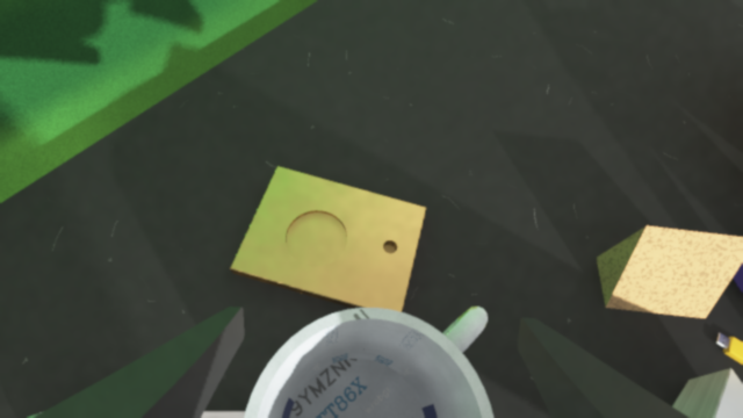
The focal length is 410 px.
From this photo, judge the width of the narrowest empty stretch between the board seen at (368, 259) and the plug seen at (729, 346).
About 20.1 cm
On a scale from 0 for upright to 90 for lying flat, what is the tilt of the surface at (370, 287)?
About 90 degrees
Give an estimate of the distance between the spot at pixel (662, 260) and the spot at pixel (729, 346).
About 7.4 cm
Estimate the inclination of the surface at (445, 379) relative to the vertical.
About 2 degrees
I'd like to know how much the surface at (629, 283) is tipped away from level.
About 56 degrees
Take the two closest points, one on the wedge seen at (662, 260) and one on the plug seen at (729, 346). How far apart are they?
About 1.0 cm
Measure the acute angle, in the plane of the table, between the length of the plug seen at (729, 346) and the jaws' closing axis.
About 33 degrees
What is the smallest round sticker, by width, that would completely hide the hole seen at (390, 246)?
About 0.9 cm
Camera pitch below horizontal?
About 62 degrees
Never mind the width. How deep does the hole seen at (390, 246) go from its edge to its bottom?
About 0.8 cm
